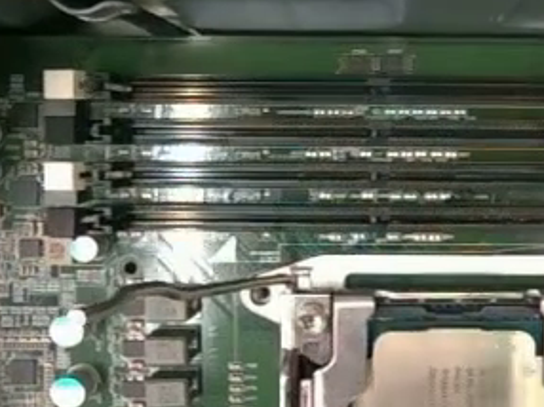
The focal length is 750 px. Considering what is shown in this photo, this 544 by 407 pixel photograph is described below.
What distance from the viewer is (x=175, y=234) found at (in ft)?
0.632

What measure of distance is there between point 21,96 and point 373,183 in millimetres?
89

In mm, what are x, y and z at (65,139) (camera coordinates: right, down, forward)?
(-45, -14, 176)

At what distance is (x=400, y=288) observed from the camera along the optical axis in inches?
7.22

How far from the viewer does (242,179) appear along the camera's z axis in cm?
18.8

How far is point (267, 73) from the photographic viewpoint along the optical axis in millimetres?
185

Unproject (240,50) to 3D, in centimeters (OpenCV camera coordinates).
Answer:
(-0.7, -3.7, 18.6)

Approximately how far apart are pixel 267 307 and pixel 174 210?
0.108ft

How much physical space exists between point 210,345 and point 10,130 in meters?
0.072

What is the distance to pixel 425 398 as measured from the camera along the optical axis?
0.585 feet

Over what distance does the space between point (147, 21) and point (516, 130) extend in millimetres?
92

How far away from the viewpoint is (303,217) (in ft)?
0.612

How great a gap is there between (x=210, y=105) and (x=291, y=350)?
2.47 inches

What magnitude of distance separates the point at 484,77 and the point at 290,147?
0.050 meters

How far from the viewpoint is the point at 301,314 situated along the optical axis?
18.4cm

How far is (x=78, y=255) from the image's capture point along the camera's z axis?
188mm

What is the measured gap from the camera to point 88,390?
0.642 feet

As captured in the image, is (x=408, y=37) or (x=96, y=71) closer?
(x=408, y=37)

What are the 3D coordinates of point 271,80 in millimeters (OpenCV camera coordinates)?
(0, -30, 185)
